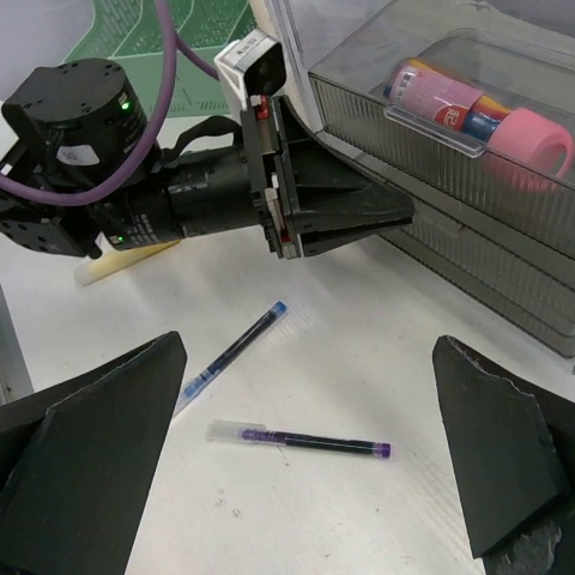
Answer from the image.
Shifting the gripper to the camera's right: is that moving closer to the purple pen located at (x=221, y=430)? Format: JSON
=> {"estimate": "no"}
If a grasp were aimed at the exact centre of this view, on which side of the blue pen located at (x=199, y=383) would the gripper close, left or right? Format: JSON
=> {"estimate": "right"}
